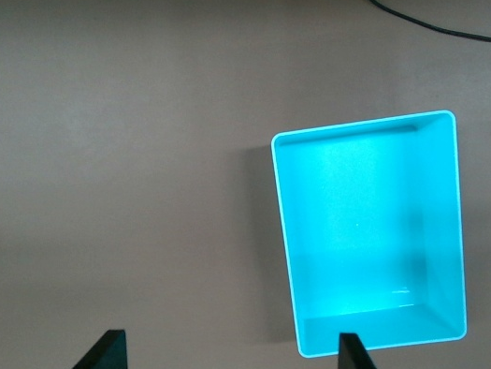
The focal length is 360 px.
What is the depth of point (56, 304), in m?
0.62
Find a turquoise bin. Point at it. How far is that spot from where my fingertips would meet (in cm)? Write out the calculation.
Where the fingertips would meet: pixel (235, 340), depth ≈ 16.4 cm
Turquoise bin: pixel (370, 199), depth ≈ 58.3 cm
Ahead = object depth − fingertip depth = 58.3 − 16.4 = 41.9 cm
Right of the fingertips ≈ 19.0 cm
Down from the fingertips ≈ -7.3 cm
Distance = √(ahead² + right² + down²) = √(41.9² + 19.0² + (-7.3)²) = 46.6 cm
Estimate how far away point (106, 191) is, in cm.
59.4
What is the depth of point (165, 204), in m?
0.59
